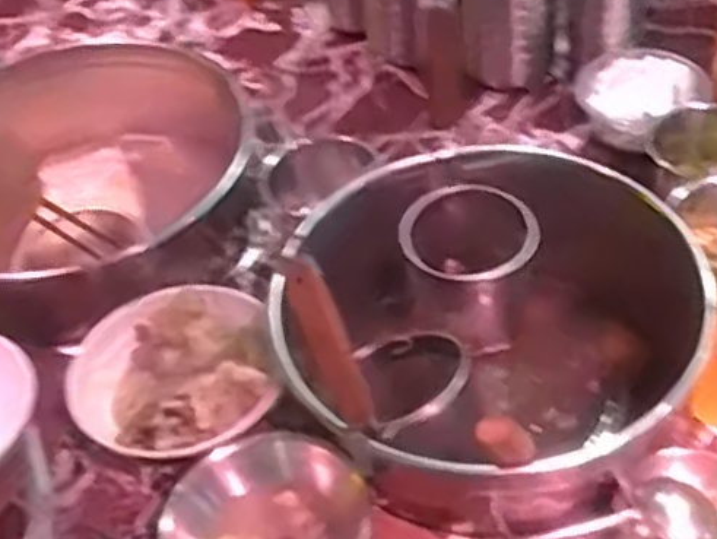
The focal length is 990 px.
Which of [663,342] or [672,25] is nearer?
[663,342]

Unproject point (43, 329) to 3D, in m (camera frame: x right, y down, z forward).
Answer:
(-0.287, 0.055, 0.930)

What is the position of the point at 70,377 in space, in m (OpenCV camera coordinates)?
(-0.240, 0.091, 0.852)

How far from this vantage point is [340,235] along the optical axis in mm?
939

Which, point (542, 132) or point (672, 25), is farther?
point (672, 25)

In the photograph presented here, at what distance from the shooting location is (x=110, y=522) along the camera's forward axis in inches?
31.93

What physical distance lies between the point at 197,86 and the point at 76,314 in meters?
0.377

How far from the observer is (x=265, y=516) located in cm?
77.1

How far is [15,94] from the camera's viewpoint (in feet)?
3.691

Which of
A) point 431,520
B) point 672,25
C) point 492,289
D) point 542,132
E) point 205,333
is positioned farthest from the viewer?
point 672,25

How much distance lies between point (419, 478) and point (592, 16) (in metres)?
0.611

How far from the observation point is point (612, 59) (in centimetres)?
109.6

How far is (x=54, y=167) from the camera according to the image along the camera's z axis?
3.889ft

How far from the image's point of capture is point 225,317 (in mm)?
880

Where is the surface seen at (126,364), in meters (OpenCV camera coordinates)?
(-0.200, 0.082, 0.875)

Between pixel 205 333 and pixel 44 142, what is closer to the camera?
pixel 205 333

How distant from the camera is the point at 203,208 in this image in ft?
3.146

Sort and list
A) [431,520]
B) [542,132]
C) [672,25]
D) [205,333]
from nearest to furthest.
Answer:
[431,520]
[205,333]
[542,132]
[672,25]

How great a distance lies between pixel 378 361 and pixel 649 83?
0.478 meters

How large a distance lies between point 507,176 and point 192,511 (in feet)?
1.454

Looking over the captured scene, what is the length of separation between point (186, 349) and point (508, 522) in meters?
0.326

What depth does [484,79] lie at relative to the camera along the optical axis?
3.960 ft

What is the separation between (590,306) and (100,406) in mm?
472
